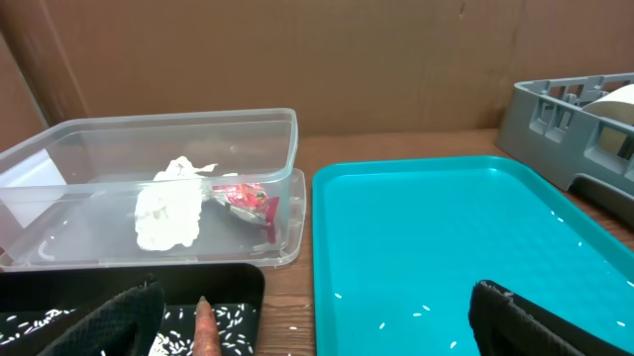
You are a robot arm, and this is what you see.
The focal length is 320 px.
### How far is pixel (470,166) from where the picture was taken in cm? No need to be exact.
47

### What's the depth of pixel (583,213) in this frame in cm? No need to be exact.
36

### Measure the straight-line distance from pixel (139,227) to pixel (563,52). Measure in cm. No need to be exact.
69

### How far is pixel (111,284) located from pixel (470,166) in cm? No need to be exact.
46

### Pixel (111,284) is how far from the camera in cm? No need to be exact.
28

